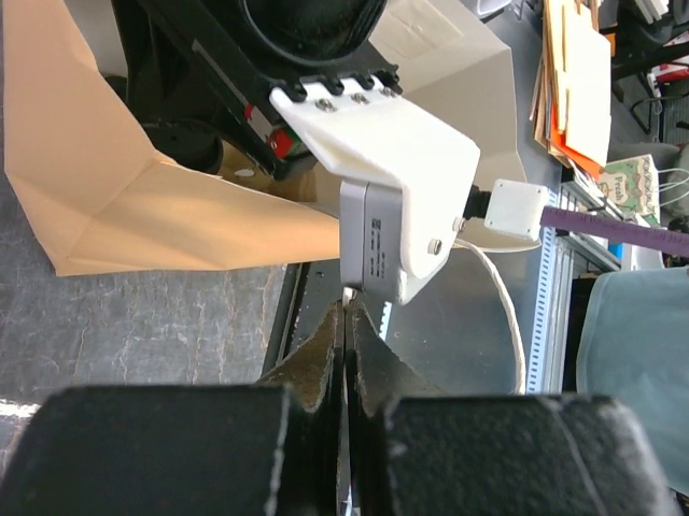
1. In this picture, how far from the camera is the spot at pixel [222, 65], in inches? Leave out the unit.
5.1
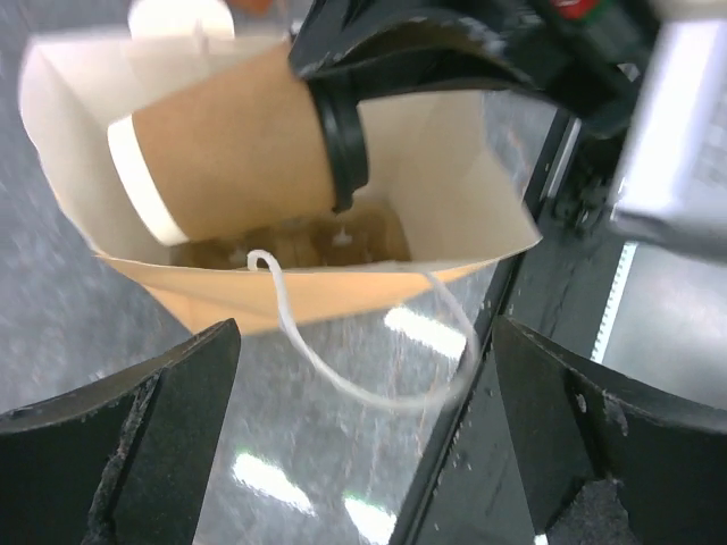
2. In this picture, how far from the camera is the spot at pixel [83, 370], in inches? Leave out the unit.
16.3
